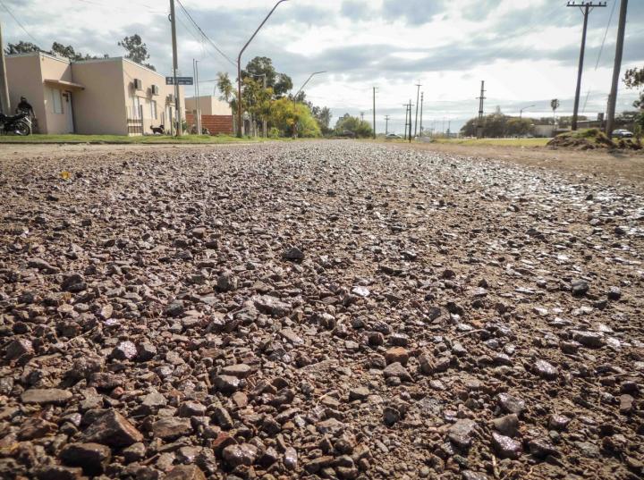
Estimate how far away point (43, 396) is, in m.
1.59
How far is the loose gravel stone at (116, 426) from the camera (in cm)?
138.9
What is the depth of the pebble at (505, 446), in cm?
145.8
